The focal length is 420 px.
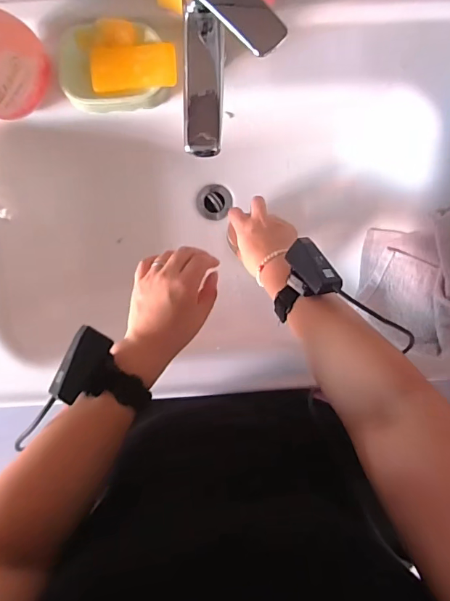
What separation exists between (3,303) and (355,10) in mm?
618

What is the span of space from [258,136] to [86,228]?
0.31 meters

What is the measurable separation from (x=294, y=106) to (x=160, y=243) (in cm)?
30.3

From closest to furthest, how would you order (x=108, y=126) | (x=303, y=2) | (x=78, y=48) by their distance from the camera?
1. (x=78, y=48)
2. (x=303, y=2)
3. (x=108, y=126)

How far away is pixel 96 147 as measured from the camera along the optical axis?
0.62 metres

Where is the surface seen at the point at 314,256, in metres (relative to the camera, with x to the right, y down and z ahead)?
(0.099, -0.050, 0.462)

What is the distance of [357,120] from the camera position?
24.25 inches

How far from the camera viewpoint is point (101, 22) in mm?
479

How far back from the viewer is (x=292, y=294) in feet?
1.60

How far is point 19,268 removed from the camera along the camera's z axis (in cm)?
58.9

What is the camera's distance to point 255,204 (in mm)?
600

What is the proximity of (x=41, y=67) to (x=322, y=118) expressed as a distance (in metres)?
0.40

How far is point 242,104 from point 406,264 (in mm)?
343

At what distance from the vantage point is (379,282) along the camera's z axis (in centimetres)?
63.0

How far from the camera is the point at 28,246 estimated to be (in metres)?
0.59

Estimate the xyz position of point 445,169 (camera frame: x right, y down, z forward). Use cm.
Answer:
(30.0, -17.9, 56.4)

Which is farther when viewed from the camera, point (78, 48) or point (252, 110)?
point (252, 110)

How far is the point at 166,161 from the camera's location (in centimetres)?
66.7

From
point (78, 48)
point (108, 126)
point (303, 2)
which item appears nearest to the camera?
point (78, 48)

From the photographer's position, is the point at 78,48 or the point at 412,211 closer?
the point at 78,48

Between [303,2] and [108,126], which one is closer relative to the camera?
[303,2]

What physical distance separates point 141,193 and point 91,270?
0.486ft

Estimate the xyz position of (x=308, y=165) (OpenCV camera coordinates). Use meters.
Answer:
(0.134, -0.219, 0.669)
